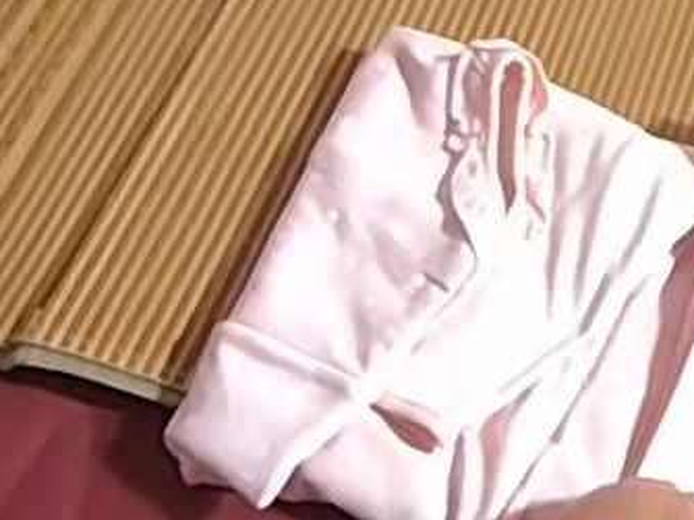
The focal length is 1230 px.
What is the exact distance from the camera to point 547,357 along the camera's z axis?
1.658ft

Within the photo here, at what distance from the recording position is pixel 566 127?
0.550 metres

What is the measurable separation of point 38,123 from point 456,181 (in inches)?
7.89

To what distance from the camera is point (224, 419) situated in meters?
0.487

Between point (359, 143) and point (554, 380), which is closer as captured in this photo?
point (554, 380)

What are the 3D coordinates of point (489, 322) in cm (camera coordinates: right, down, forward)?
(6.0, 2.6, 51.2)

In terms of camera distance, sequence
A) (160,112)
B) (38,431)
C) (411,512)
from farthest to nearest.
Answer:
(160,112) > (38,431) > (411,512)

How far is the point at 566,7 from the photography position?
63.8 centimetres

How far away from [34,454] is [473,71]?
250 mm

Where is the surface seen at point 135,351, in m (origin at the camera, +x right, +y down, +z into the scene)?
(-0.087, 0.039, 0.533)

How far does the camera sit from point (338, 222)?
538mm

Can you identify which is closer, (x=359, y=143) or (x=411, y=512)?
(x=411, y=512)

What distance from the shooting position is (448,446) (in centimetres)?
48.8

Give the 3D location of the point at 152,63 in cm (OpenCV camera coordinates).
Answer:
(-9.2, -9.5, 61.9)

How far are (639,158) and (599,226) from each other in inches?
1.45

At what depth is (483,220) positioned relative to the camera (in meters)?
0.526

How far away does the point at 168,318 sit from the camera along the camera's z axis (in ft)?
1.779

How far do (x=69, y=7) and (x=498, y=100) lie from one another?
22.5 cm

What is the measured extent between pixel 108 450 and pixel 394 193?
0.531ft

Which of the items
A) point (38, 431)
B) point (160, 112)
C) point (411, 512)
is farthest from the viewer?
point (160, 112)

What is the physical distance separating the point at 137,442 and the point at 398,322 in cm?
12.1

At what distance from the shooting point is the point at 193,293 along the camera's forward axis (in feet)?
1.800

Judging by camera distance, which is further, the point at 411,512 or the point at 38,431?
the point at 38,431
